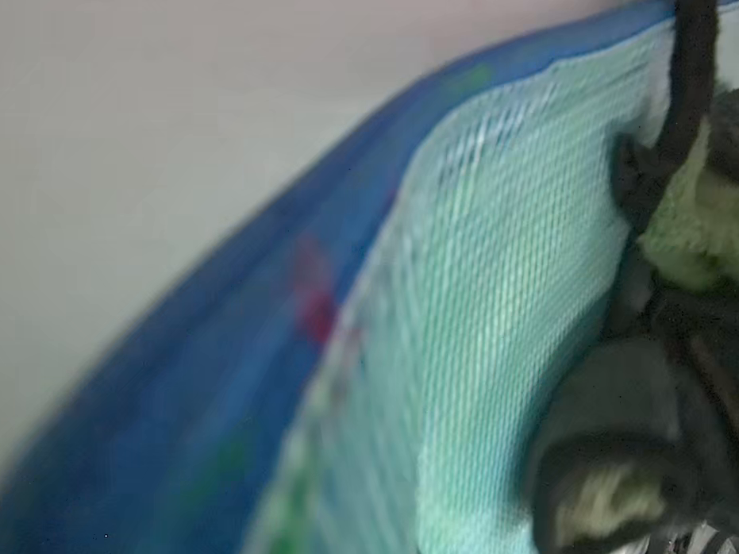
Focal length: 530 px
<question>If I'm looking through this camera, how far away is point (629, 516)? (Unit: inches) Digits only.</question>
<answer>6.1</answer>
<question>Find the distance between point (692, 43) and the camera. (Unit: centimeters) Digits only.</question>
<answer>10.8</answer>
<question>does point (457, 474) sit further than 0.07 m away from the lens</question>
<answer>Yes.</answer>
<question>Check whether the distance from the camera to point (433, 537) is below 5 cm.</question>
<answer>No.</answer>
